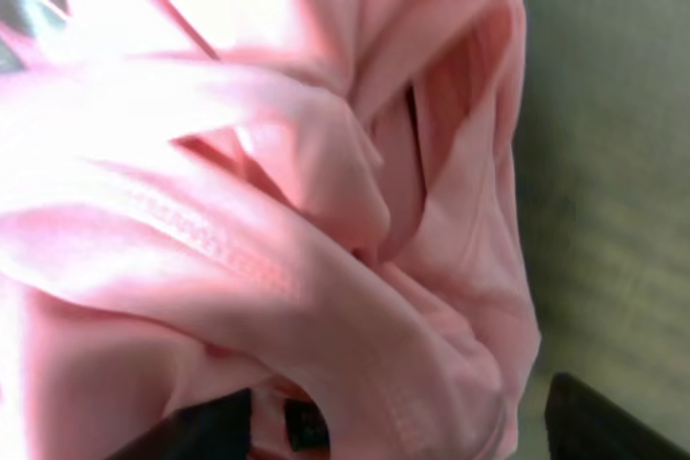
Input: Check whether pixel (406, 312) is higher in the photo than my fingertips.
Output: yes
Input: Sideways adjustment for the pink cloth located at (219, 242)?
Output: 3.3 cm left
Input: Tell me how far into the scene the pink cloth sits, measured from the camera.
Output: about 8.7 cm
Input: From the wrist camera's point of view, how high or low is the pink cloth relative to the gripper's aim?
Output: 3.4 cm up
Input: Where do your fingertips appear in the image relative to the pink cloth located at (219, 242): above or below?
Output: below
